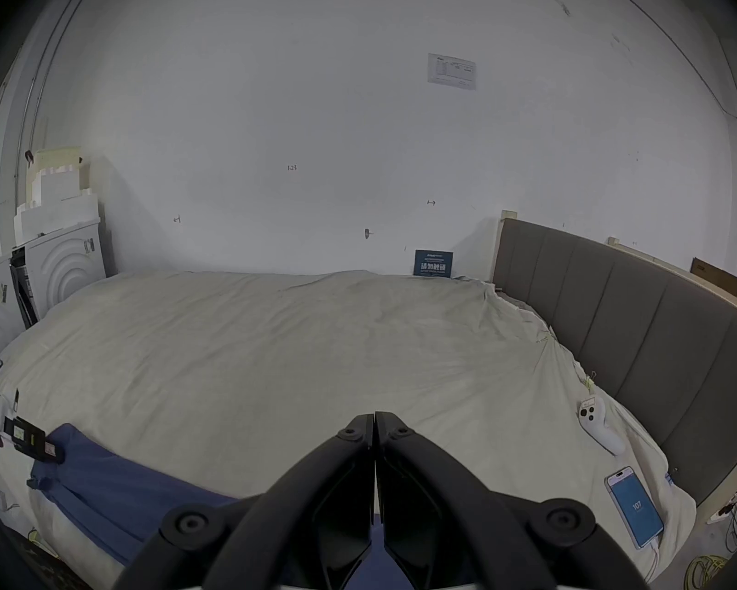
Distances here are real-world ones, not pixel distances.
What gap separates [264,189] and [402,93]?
73.6 centimetres

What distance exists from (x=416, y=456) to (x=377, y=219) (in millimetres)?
1106

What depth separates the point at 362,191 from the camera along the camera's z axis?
106.4cm

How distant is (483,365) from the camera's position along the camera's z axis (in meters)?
0.522

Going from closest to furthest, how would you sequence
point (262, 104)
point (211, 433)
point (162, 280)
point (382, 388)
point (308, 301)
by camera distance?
point (211, 433) < point (382, 388) < point (308, 301) < point (262, 104) < point (162, 280)

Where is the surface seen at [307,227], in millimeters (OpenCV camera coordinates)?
(-274, -300, 1119)

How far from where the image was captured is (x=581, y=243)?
532 millimetres

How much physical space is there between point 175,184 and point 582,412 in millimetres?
1718

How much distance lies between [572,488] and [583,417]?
155 mm

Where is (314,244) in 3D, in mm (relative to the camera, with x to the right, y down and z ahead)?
(-241, -228, 1145)

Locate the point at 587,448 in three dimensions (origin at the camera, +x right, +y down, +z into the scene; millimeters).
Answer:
(378, 265, 292)

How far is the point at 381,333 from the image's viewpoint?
0.652 metres

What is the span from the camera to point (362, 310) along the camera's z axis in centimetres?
77.5

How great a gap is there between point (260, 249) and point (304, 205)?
0.968 feet

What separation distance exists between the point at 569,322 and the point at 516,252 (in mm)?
397

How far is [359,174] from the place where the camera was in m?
1.037

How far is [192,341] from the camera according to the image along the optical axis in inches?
21.97

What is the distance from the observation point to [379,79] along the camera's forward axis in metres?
0.875

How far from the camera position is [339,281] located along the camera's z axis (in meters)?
1.018

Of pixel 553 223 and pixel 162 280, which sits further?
pixel 553 223

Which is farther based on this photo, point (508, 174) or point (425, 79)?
point (508, 174)

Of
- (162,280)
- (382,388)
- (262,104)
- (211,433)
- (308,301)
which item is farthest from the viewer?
(162,280)
